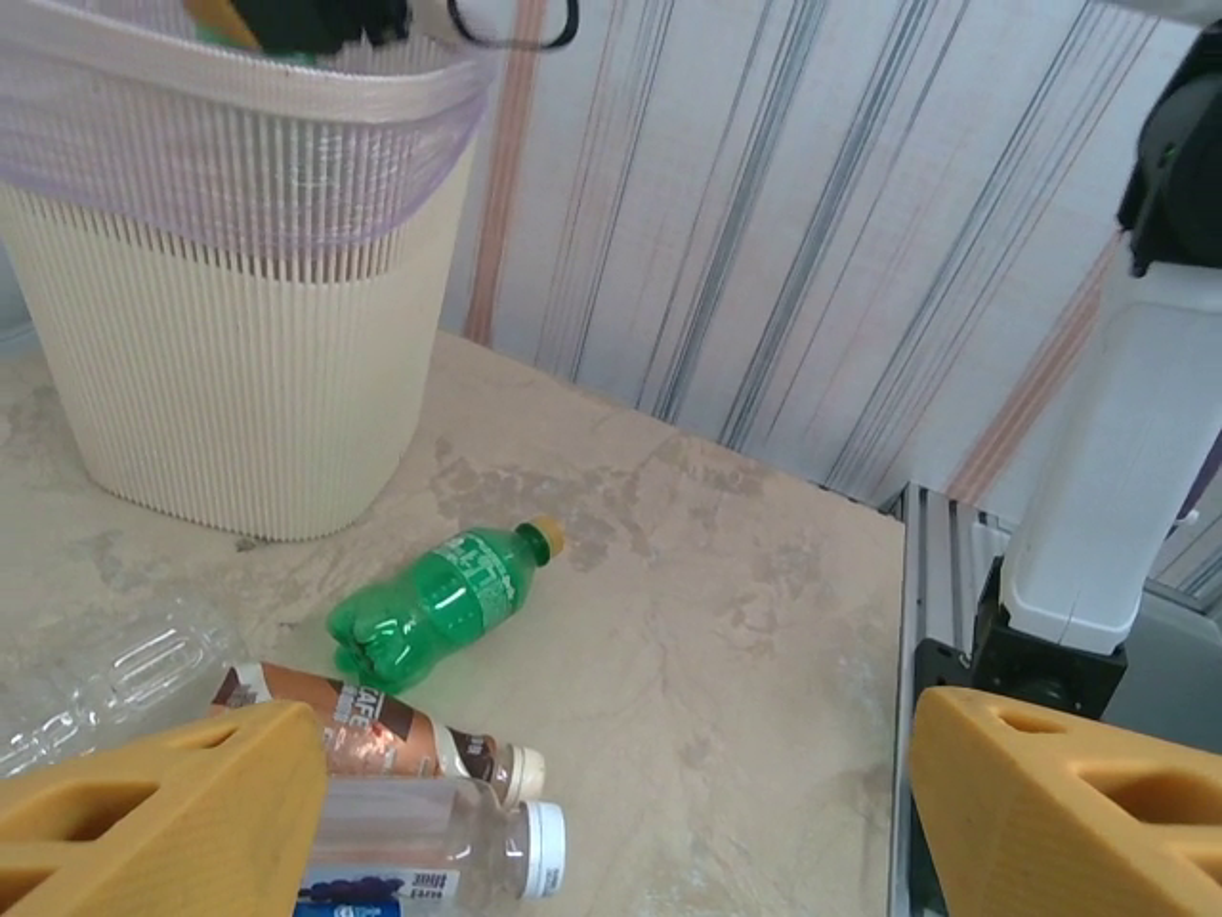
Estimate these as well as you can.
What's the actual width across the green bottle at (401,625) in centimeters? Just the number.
5.8
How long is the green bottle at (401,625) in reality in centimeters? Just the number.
15.8
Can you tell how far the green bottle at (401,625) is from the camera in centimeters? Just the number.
40.2
